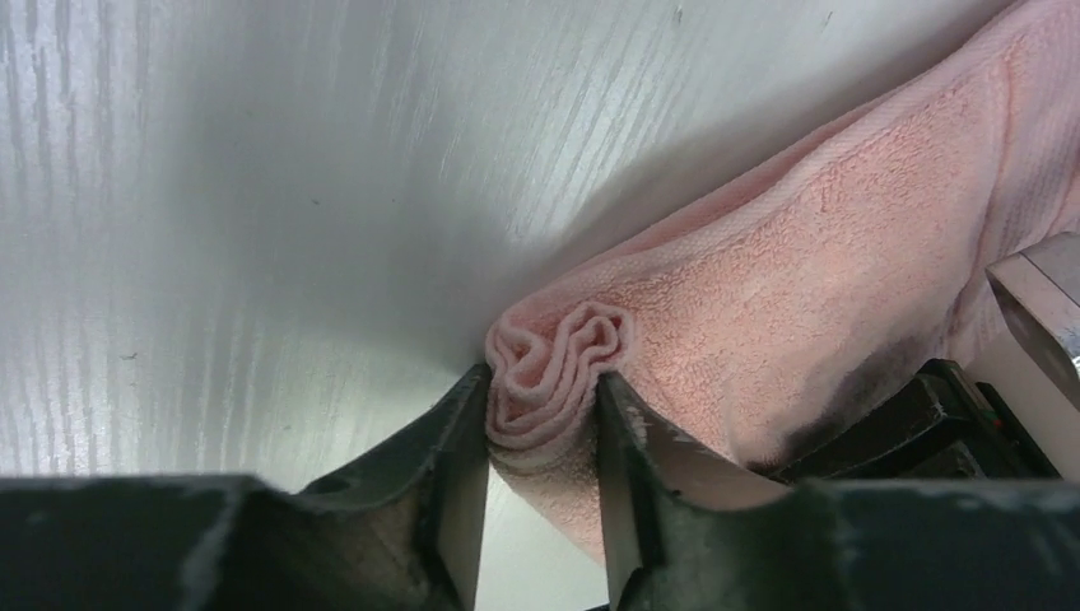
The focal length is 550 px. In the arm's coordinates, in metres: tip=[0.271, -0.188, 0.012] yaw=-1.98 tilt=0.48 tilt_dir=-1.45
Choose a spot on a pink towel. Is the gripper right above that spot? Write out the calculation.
Pink towel: at (767, 312)
Where the gripper would land: (529, 357)
Offset right in the image ≈ 0.070 m
Offset up in the image ≈ 0.003 m
Image right, in the arm's axes = (cos(yaw), sin(yaw)) = (cos(-1.98), sin(-1.98)) = (-0.398, -0.917)
Image up, in the arm's axes = (-sin(yaw), cos(yaw)) = (0.917, -0.398)
Move = offset right × image right + offset up × image up = 0.070 × (-0.398, -0.917) + 0.003 × (0.917, -0.398) = (-0.025, -0.065) m
New position = tip + move = (0.271, -0.188) + (-0.025, -0.065) = (0.246, -0.253) m
Distance to move = √((-0.025)² + (-0.065)²) = 0.070 m
Lined up (within 0.02 m)? 0.070 ≥ 0.02, so no
